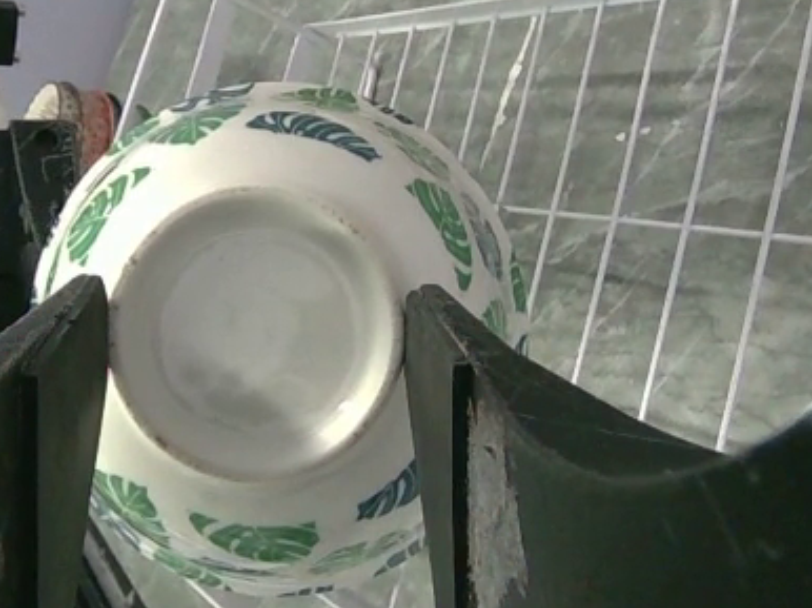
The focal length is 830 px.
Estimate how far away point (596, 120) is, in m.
0.36
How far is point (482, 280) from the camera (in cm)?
16.7
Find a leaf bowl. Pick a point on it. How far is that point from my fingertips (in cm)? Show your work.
Where the fingertips would meet: pixel (280, 287), depth: about 14.9 cm
Leaf bowl: pixel (261, 226), depth: about 15.3 cm
Forward = object depth - fingertip depth = 15.3 - 14.9 = 0.4 cm
Right of the fingertips: about -0.3 cm
Down from the fingertips: about -1.1 cm
Straight-line distance = sqrt(forward^2 + right^2 + down^2) = sqrt(0.4^2 + (-0.3)^2 + (-1.1)^2) = 1.2 cm
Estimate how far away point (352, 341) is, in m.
0.15
